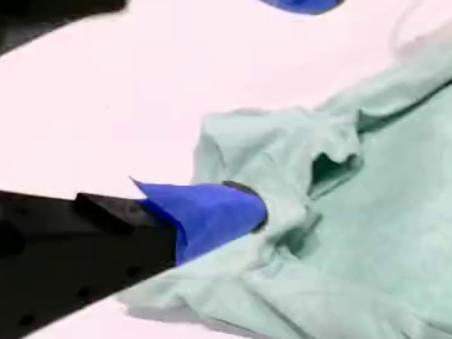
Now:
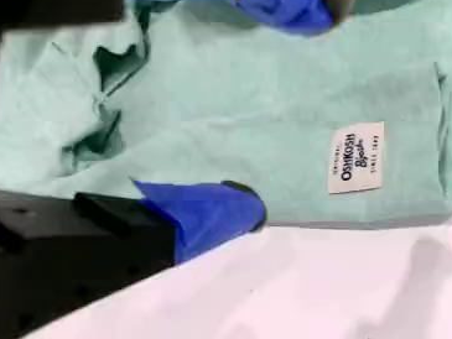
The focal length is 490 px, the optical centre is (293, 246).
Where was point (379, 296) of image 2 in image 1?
out of view
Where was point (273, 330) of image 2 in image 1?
out of view
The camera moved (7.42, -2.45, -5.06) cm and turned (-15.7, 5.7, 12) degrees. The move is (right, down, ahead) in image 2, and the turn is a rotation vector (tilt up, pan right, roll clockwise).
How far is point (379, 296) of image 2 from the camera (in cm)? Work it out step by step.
Match in image 1: out of view, so can't triangulate
Depth ≈ 15.7 cm
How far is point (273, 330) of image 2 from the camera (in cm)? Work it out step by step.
Match in image 1: out of view, so can't triangulate
Depth ≈ 18.3 cm
